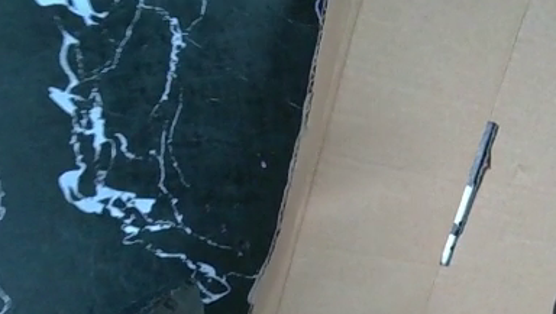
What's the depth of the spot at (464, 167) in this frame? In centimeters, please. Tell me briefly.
The spot at (464, 167) is at a depth of 23 cm.
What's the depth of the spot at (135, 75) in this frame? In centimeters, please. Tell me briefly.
The spot at (135, 75) is at a depth of 22 cm.
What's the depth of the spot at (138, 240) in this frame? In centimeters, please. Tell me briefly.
The spot at (138, 240) is at a depth of 24 cm.
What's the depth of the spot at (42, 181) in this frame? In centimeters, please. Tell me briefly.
The spot at (42, 181) is at a depth of 23 cm.
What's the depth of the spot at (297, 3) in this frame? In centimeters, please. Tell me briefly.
The spot at (297, 3) is at a depth of 22 cm.
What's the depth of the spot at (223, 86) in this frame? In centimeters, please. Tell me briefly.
The spot at (223, 86) is at a depth of 22 cm.
